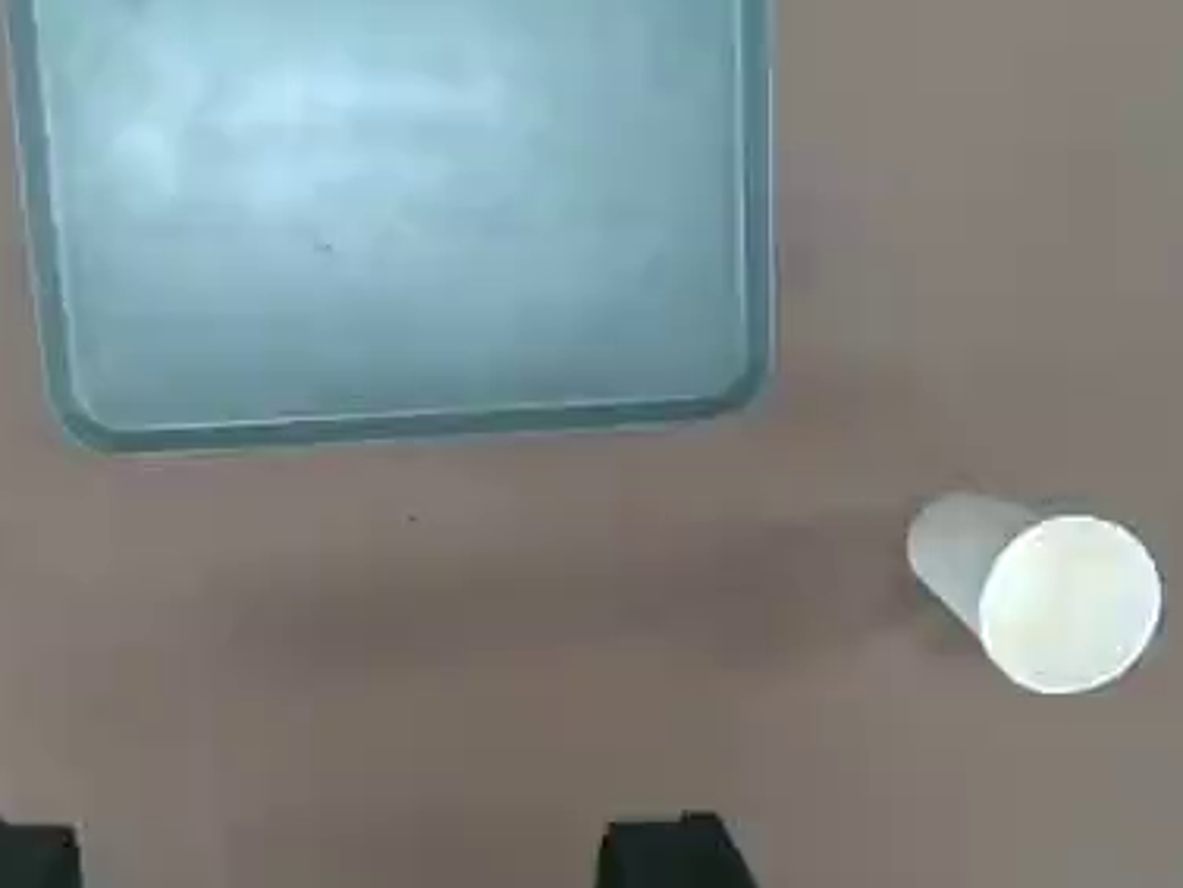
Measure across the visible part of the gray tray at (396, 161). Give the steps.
True span ≈ 35.1 cm
Edge pixels: (23, 184), (766, 145)
Span in pixels = √((766 − 23)² + (184 − 145)²) = 744 px
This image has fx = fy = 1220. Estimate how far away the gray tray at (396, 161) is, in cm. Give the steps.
Distance = focal length × true span ÷ span in pixels = 1220 × 35.1 ÷ 744 = 57.6 cm
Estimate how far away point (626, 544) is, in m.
0.610
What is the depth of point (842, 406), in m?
0.599
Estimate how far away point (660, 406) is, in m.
0.596
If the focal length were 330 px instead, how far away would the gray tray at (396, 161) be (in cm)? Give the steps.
Distance = focal length × true span ÷ span in pixels = 330 × 35.1 ÷ 744 = 15.6 cm
